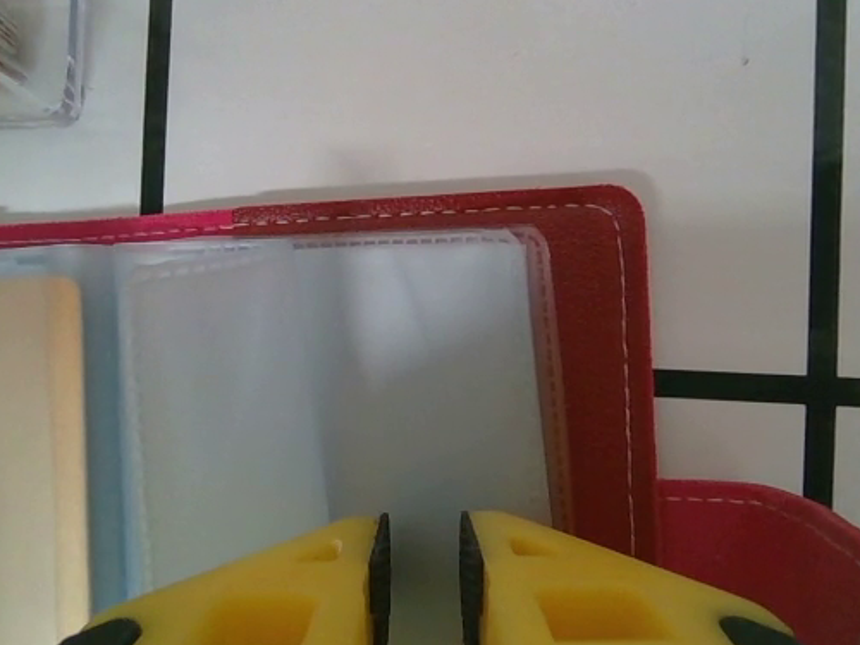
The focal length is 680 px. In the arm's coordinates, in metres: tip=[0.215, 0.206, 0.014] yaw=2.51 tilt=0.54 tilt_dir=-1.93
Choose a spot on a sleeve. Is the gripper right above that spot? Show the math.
Sleeve: pixel (325, 396)
Where the gripper would land: (426, 549)
Gap right in the picture ≈ -0.012 m
Gap up in the picture ≈ 0.022 m
Picture right, in the arm's axes = (cos(yaw), sin(yaw)) = (cos(2.51), sin(2.51)) = (-0.807, 0.590)
Picture up, in the arm's axes = (-sin(yaw), cos(yaw)) = (-0.590, -0.807)
Move = gap right * picture right + gap up * picture up = -0.012 * (-0.807, 0.590) + 0.022 * (-0.590, -0.807) = (-0.003, -0.025) m
Goal = tip + move = (0.215, 0.206) + (-0.003, -0.025) = (0.212, 0.181) m
Distance to move = sqrt((-0.003)^2 + (-0.025)^2) = 0.025 m
Lined up (within 0.02 m)? 0.025 >= 0.02, so no
